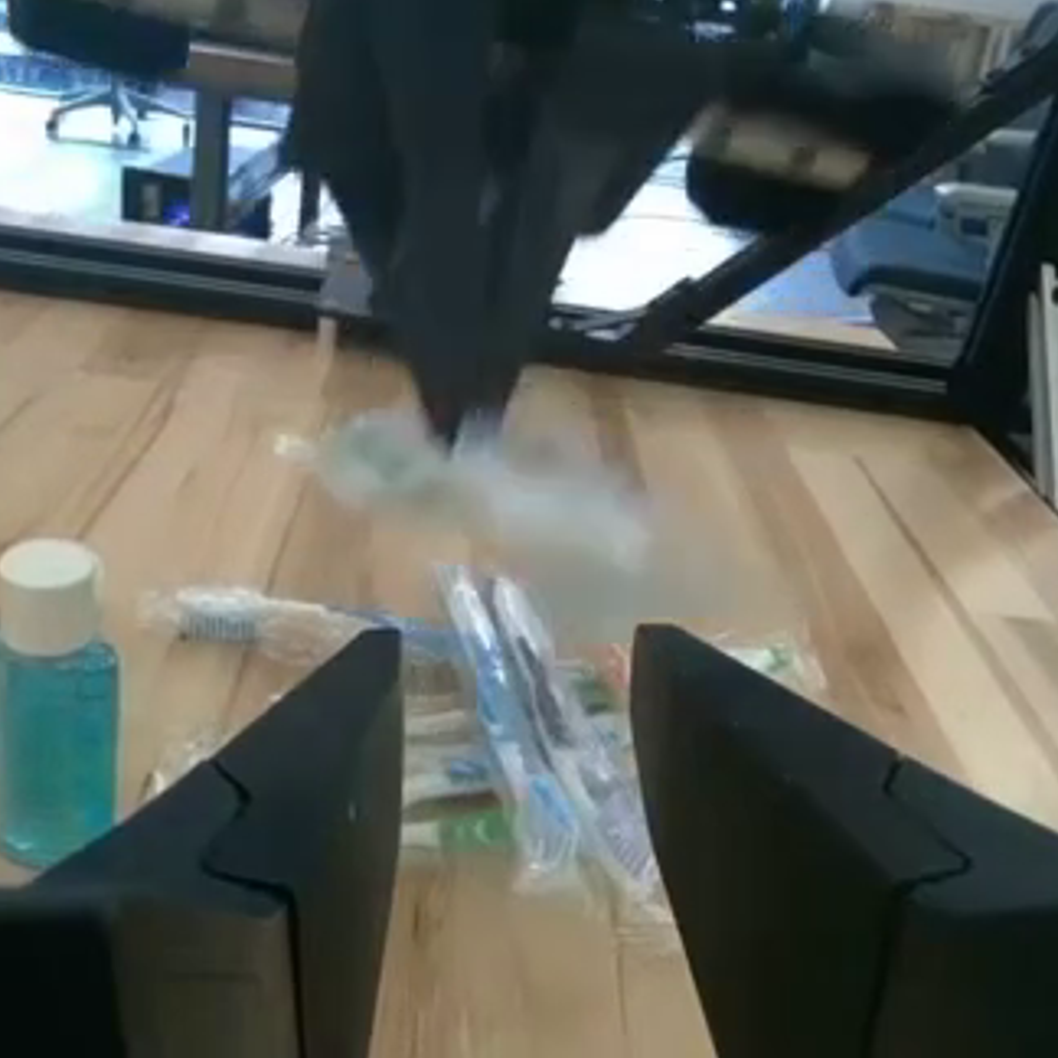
Quick check: width of the white cap at (50,566) in centimeters? A rough figure will do. Roughly 2 cm.
Camera distance of the white cap at (50,566) in centimeters? A rough figure will do. Roughly 25 cm.
What's the camera's distance to the small blue bottle at (50,664) in centimeters? A rough figure will do. Roughly 25 cm.
